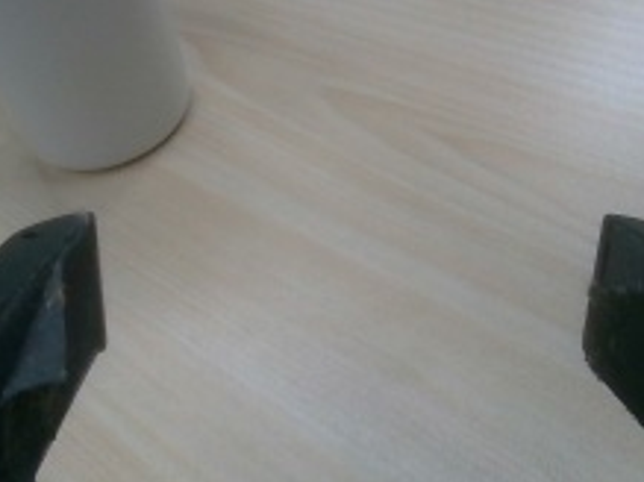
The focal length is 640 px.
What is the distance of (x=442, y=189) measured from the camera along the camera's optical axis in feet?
0.714

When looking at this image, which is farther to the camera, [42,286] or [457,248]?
[457,248]

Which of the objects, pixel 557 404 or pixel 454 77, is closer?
pixel 557 404

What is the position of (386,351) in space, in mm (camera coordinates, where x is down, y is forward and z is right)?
(31, 184, 18)

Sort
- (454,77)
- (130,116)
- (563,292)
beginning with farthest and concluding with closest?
(454,77)
(130,116)
(563,292)

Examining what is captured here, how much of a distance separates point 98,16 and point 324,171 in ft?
0.300

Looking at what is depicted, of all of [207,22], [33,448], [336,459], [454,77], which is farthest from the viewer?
[207,22]

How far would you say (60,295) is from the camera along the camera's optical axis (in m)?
0.082

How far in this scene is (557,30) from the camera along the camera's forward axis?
262 millimetres

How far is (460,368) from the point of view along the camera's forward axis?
0.587 ft

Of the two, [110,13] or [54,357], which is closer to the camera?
[54,357]

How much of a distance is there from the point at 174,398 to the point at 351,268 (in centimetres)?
6.5

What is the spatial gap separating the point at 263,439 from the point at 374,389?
3.3cm

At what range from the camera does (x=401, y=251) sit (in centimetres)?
20.4

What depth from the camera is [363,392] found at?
177mm

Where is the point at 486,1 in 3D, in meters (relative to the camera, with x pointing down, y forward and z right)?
(-0.106, 0.281, 0.073)

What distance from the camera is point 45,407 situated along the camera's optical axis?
3.08 inches

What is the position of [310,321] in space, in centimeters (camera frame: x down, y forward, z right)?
(2.4, 19.2, -0.4)

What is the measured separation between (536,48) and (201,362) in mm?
179

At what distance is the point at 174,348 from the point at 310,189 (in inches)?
2.83

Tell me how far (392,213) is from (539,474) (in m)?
0.090

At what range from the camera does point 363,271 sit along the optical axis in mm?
201

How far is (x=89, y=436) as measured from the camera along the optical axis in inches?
7.00
